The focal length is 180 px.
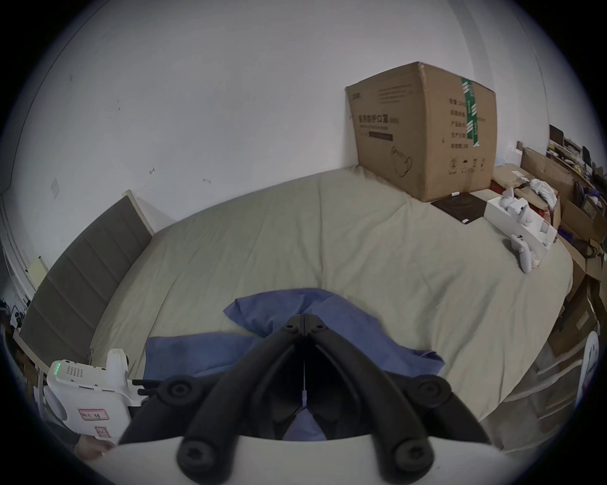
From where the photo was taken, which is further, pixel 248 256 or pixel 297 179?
pixel 297 179

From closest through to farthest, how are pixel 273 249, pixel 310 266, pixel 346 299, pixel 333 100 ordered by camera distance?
pixel 346 299 < pixel 310 266 < pixel 273 249 < pixel 333 100

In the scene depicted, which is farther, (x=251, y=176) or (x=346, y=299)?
(x=251, y=176)

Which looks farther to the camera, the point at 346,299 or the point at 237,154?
the point at 237,154

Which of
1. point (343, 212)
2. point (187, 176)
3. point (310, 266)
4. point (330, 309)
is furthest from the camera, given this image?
point (187, 176)

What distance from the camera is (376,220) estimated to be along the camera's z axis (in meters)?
0.514

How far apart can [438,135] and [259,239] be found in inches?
27.32

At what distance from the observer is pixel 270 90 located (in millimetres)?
713

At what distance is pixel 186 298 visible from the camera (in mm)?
428

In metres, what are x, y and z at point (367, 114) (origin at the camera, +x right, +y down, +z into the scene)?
(0.312, -0.624, 0.690)

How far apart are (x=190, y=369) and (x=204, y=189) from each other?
992 mm

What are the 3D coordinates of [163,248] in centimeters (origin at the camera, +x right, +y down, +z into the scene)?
(-71.2, 2.8, 73.7)

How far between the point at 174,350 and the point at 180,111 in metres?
1.108

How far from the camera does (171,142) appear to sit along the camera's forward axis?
747mm

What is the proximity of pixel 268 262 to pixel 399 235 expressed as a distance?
1.186ft

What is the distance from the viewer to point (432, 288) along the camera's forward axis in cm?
29.6

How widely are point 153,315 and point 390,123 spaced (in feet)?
3.548

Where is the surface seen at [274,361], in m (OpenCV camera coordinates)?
(-0.012, 0.050, 0.064)

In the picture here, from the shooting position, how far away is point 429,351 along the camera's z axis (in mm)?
202

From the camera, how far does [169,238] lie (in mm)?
818

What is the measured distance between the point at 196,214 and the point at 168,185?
0.904 feet

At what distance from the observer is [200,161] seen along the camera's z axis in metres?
0.861

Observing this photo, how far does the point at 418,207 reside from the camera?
523mm
